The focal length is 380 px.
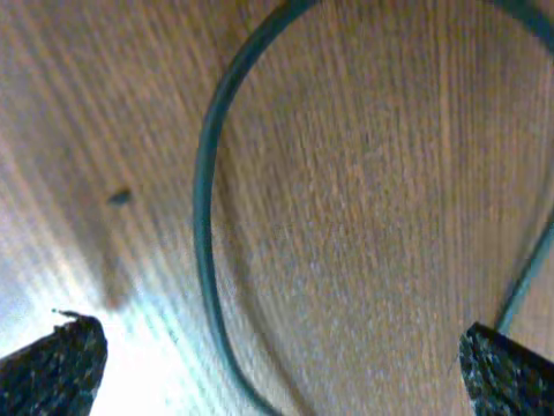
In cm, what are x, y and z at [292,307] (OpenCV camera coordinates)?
(0.5, 3.1, 11.7)

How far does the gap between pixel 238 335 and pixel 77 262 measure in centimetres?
5.0

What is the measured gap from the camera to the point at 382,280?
0.119 meters

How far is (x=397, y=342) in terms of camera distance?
0.130 metres

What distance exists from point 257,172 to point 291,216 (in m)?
0.016

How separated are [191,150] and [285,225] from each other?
33 mm

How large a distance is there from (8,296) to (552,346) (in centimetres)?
19.1

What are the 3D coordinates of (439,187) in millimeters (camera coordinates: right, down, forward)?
(49, -6, 111)

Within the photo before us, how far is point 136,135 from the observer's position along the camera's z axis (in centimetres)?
9.1

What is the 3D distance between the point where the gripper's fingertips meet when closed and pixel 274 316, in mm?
22

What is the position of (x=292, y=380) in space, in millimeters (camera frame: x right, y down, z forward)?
(5, 59, 128)

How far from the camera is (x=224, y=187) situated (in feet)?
0.325

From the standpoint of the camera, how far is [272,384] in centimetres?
12.7

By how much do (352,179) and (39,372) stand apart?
0.273ft

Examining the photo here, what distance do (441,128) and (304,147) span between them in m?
0.040

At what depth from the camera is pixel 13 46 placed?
8.0 centimetres

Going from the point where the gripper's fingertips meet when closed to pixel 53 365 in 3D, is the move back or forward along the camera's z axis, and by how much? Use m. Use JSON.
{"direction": "back", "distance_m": 0.020}

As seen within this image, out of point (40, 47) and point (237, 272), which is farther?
point (237, 272)

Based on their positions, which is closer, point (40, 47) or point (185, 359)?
point (40, 47)

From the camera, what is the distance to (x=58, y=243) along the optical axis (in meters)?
0.097

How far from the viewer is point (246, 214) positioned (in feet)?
0.338

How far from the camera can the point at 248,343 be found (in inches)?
4.67

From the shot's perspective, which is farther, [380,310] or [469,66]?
[380,310]

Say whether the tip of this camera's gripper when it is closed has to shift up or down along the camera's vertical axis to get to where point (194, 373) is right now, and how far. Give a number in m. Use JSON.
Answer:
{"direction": "down", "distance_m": 0.018}

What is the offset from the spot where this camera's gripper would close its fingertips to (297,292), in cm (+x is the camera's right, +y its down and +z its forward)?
(0.3, -0.8, 2.0)
